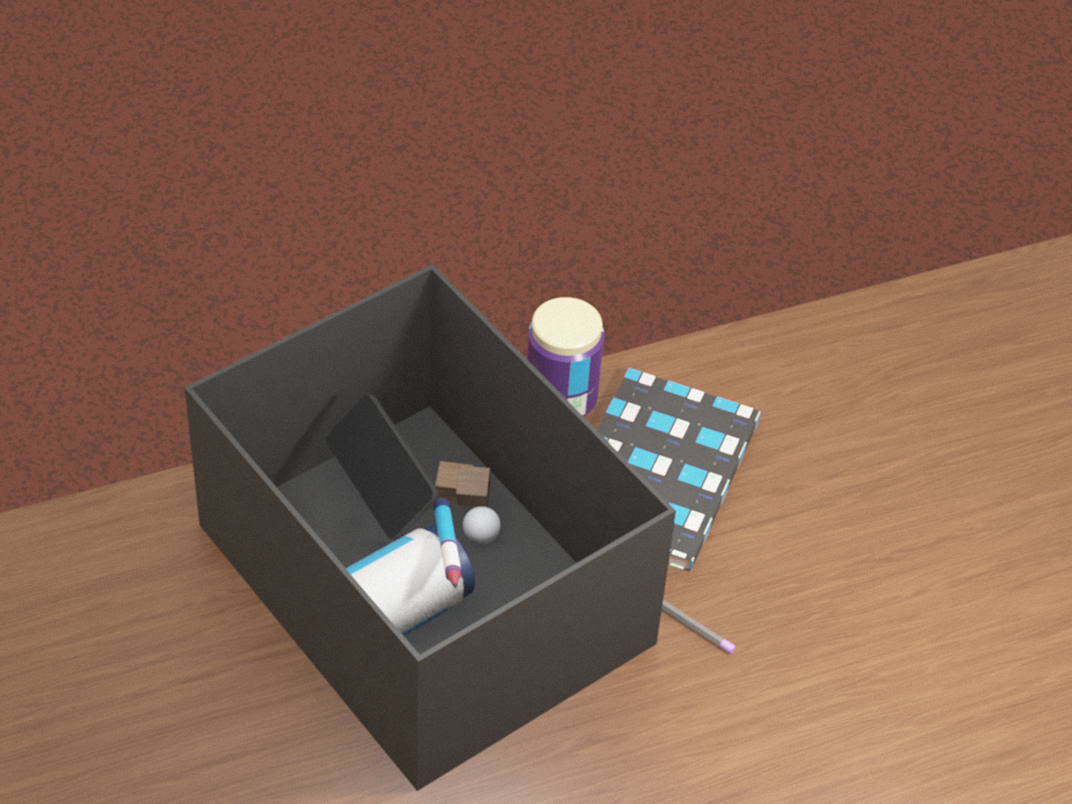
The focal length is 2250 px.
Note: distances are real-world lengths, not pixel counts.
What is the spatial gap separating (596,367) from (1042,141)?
1590mm

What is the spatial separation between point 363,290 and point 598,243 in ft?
1.27

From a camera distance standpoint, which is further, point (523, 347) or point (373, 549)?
point (523, 347)

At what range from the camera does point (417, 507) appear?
7.483 ft

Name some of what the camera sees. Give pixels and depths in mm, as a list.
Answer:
- phone [381, 467]: 2317 mm
- cube [473, 486]: 2350 mm

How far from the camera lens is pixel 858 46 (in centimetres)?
392.6

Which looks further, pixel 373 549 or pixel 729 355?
pixel 729 355

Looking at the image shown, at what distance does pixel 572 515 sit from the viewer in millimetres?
2330

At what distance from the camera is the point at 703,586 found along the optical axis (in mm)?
2363

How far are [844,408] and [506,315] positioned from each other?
1.01 meters

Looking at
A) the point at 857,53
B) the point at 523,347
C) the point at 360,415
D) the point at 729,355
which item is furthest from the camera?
the point at 857,53

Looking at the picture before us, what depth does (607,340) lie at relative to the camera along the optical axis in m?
3.44

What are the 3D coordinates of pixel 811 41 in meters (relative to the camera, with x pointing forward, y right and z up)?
(3.928, 0.480, 0.628)

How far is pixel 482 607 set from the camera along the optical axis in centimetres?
232.9

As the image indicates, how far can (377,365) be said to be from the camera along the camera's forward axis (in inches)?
94.27

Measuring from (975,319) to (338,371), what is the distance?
2.547 feet

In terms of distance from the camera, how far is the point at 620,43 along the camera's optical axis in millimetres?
3902

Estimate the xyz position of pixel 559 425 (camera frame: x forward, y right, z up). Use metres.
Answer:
(2.260, 0.024, -0.024)
